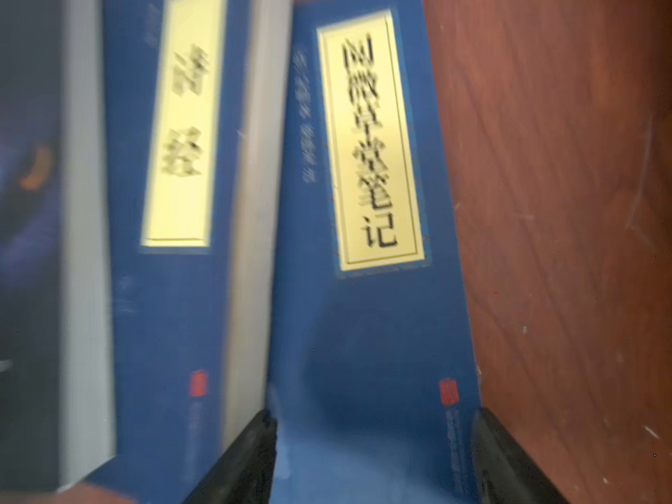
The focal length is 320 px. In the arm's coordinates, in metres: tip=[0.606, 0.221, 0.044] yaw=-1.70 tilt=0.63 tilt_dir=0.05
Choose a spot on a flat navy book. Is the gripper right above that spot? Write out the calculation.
Flat navy book: pixel (369, 313)
Where the gripper would land: (388, 416)
Gap right in the picture ≈ -0.006 m
Gap up in the picture ≈ 0.032 m
Picture right, in the arm's axes = (cos(yaw), sin(yaw)) = (cos(-1.70), sin(-1.70)) = (-0.129, -0.992)
Picture up, in the arm's axes = (-sin(yaw), cos(yaw)) = (0.992, -0.129)
Move = gap right × picture right + gap up × picture up = -0.006 × (-0.129, -0.992) + 0.032 × (0.992, -0.129) = (0.033, 0.002) m
Goal = tip + move = (0.606, 0.221) + (0.033, 0.002) = (0.639, 0.223) m
Distance to move = √(0.033² + 0.002²) = 0.033 m
Lined up (within 0.02 m)? 0.033 ≥ 0.02, so no
